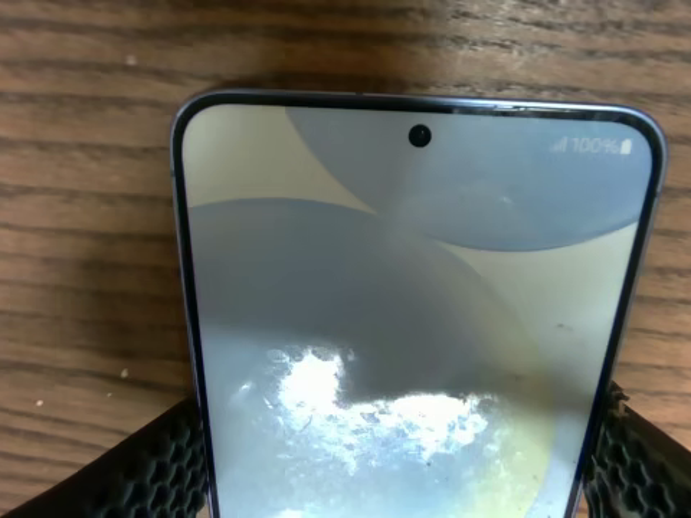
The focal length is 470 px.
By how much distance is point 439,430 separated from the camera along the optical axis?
0.302 feet

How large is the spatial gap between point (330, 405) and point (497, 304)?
38mm

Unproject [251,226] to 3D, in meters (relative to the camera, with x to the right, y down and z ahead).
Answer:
(-0.016, -0.006, 0.082)

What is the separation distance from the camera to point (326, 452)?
0.314 feet

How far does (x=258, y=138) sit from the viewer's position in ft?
0.254

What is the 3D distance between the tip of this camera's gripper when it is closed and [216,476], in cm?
3.4

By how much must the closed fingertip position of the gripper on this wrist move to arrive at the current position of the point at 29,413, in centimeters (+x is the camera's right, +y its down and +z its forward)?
(-7.1, -0.2, 0.5)

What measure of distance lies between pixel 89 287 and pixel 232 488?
49 millimetres

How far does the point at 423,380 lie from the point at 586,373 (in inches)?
1.25

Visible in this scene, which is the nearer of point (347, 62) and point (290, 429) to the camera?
point (347, 62)

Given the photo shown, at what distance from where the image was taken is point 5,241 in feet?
0.284

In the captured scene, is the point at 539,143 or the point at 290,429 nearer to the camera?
the point at 539,143

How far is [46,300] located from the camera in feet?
0.297

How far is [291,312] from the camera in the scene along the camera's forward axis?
87 mm

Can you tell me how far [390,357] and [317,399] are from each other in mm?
17

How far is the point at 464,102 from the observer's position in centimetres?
7.4

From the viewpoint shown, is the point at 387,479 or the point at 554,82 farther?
the point at 387,479

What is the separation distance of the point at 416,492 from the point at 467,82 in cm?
8.0

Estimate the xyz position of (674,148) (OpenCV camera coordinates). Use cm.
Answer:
(5.7, -1.9, 7.6)

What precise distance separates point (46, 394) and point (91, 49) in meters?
0.068

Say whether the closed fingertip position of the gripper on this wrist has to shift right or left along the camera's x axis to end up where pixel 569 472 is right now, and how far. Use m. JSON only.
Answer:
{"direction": "right", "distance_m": 0.040}

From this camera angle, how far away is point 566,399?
89mm

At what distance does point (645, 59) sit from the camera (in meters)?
0.071

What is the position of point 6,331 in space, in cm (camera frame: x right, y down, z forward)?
(-6.5, 1.4, 9.3)
